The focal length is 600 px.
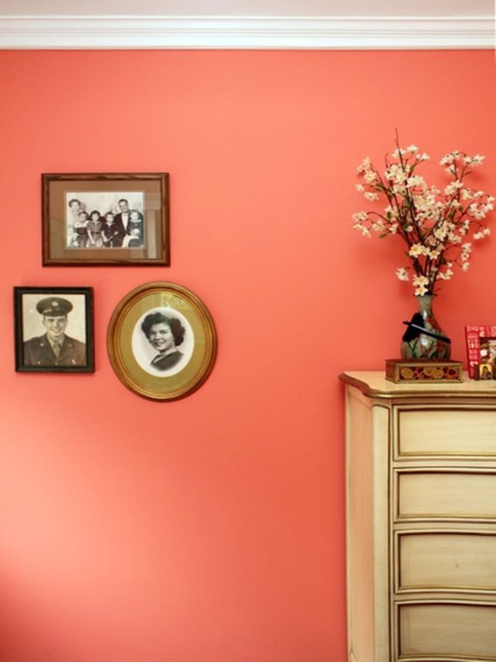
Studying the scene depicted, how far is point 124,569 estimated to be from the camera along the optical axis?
2807mm

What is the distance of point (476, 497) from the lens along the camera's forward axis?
7.44 ft

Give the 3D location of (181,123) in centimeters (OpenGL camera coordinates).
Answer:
(-31, 96, -279)

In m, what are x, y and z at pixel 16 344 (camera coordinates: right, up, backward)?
(-1.07, -0.06, -2.80)

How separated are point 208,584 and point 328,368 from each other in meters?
1.15

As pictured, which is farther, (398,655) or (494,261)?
(494,261)

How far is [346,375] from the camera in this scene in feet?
8.73

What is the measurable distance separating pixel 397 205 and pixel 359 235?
9.1 inches

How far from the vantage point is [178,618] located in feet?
9.20

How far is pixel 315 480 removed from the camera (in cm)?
280

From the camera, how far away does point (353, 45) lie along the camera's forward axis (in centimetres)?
277

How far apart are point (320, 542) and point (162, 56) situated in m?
2.37

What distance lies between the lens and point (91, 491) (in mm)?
2809

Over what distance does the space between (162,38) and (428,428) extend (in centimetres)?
207

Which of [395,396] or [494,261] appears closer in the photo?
[395,396]

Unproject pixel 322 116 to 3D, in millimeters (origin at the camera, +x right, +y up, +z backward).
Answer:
(342, 991, -2783)

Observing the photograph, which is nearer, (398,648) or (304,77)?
(398,648)

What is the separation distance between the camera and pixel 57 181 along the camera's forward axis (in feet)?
9.12

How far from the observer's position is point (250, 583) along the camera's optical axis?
2809mm

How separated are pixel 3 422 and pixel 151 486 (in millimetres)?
754

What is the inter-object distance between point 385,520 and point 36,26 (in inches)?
103
